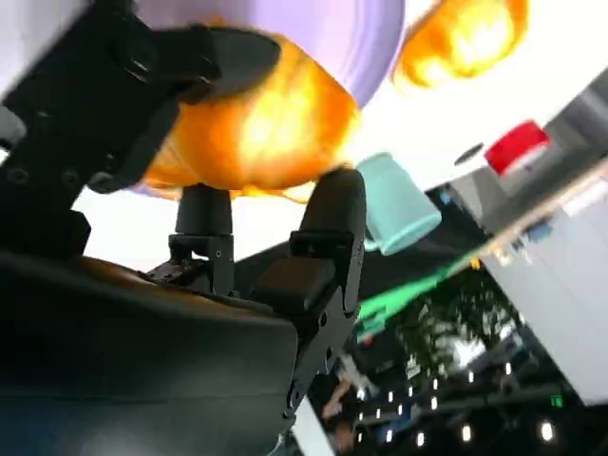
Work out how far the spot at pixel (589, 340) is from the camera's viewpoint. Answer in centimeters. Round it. ~209 centimeters
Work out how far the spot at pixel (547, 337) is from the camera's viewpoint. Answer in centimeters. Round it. ~227 centimeters
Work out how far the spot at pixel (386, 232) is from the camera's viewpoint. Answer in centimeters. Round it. ~39 centimeters
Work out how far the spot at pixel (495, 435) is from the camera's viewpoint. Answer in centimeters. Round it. ~401 centimeters
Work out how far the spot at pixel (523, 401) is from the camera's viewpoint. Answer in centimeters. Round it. ~386 centimeters
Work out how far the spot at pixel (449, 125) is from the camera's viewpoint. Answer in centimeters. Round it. ~45 centimeters
